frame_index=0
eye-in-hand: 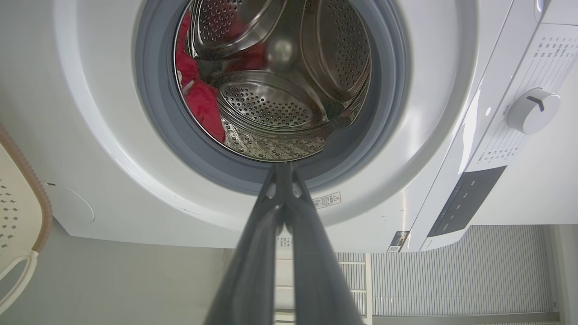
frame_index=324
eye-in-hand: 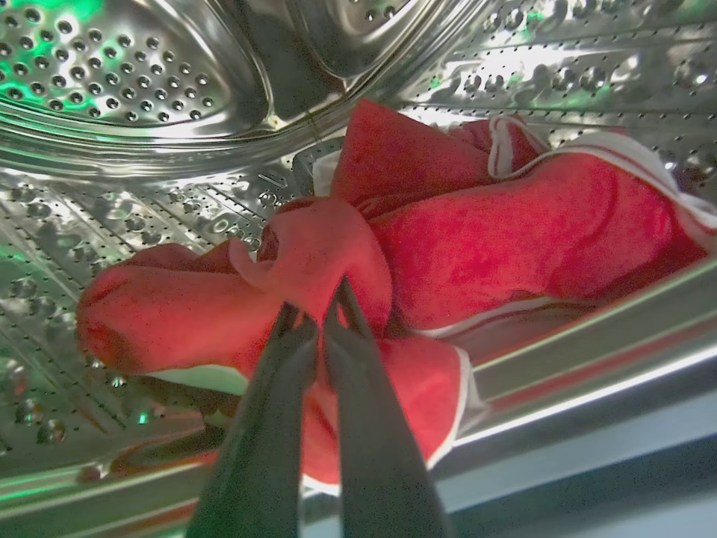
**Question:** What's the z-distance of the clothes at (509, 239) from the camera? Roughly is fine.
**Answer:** 0.16 m

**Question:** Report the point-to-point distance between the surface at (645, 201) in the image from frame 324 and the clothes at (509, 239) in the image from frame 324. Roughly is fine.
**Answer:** 0.05 m

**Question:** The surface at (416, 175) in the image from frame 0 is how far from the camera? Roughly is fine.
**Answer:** 0.33 m

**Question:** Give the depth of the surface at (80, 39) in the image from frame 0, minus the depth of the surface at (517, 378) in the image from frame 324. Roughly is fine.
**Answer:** 0.12 m

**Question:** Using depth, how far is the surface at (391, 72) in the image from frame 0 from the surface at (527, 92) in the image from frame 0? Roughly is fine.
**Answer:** 0.18 m

